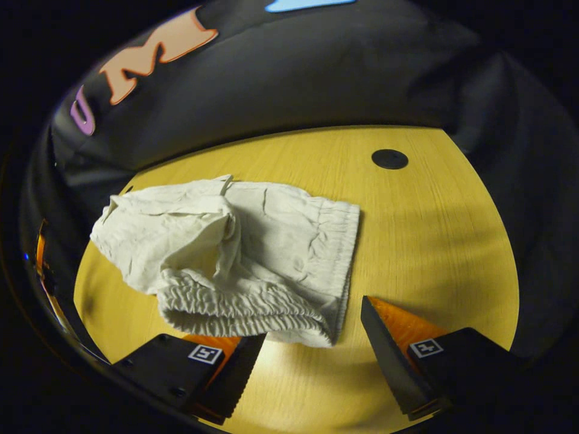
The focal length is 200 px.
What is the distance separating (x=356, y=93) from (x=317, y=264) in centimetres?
33.8

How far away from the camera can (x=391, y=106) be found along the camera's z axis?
0.270 metres

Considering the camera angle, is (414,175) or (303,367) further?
(414,175)

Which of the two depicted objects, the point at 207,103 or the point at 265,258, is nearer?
the point at 265,258

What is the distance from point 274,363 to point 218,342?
77mm

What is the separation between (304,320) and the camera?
11.4 centimetres

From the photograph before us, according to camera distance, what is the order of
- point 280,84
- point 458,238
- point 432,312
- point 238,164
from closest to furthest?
point 432,312 < point 458,238 < point 280,84 < point 238,164

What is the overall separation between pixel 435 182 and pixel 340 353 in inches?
9.63

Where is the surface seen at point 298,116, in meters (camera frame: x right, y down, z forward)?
(0.012, -0.239, 0.350)

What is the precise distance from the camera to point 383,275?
144mm

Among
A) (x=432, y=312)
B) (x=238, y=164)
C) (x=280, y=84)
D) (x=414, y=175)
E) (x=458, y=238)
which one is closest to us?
(x=432, y=312)

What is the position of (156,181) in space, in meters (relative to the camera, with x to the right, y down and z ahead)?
(-0.457, -0.140, 0.530)

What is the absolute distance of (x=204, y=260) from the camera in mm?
151

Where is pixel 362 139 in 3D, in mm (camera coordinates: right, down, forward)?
(129, -164, 309)

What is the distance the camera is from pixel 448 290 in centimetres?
11.1

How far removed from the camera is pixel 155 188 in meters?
0.449

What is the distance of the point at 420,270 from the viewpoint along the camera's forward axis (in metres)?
0.133

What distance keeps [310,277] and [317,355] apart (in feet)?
0.266

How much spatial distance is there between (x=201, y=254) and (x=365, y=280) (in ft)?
0.472

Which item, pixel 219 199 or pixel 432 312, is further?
pixel 219 199

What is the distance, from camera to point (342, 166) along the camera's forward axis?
0.879 feet

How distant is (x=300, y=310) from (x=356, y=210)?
0.127 metres

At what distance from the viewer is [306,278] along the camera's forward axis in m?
0.164
